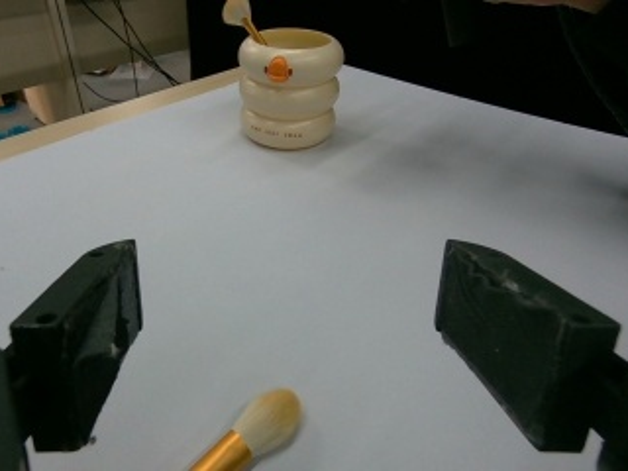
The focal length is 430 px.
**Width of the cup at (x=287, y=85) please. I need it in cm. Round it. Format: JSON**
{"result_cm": 10}

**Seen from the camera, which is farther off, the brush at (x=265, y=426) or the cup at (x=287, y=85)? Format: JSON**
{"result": "cup"}

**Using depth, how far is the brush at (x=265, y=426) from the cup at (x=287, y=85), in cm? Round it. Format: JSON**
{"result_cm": 30}

